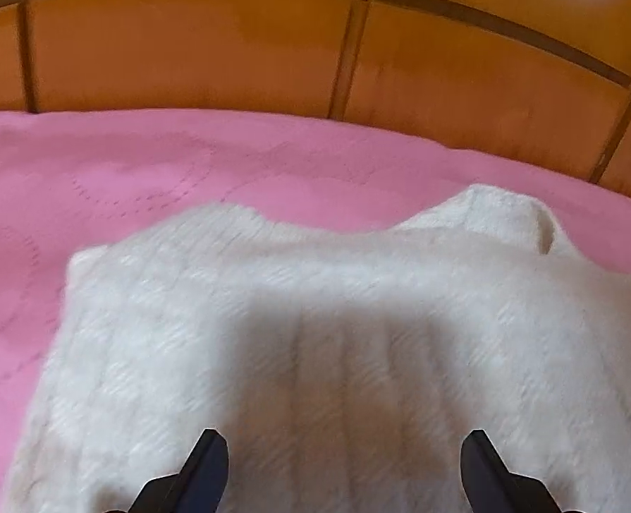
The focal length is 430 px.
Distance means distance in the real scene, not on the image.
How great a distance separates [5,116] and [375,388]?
21.60 inches

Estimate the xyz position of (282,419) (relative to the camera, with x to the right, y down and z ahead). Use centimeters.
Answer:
(-1.1, 5.3, 13.7)

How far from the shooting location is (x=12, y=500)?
10.1 cm

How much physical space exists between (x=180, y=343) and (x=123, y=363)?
0.94 inches

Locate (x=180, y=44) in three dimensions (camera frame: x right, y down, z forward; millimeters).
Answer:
(-152, -242, 433)

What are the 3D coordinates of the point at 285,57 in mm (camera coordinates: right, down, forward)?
(-36, -224, 453)

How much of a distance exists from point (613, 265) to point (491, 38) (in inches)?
11.27

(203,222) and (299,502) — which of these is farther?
(203,222)

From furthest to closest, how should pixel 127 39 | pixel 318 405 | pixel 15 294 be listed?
pixel 127 39 → pixel 15 294 → pixel 318 405

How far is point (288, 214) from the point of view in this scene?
1.006 feet

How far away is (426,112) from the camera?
49.7 centimetres

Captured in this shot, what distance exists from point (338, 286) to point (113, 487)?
0.409 ft

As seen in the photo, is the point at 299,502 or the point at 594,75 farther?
the point at 594,75

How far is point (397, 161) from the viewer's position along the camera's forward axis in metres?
0.42

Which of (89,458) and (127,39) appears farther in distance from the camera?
(127,39)

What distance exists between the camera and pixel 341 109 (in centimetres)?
49.7

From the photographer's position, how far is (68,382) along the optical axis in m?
0.14

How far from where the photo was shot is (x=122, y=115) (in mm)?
429

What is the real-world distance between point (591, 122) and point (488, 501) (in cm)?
58.3

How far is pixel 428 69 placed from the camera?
0.46 metres

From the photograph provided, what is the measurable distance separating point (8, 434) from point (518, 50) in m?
0.57

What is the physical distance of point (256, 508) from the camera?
4.40 inches

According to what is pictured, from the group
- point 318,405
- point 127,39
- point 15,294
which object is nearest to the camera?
point 318,405
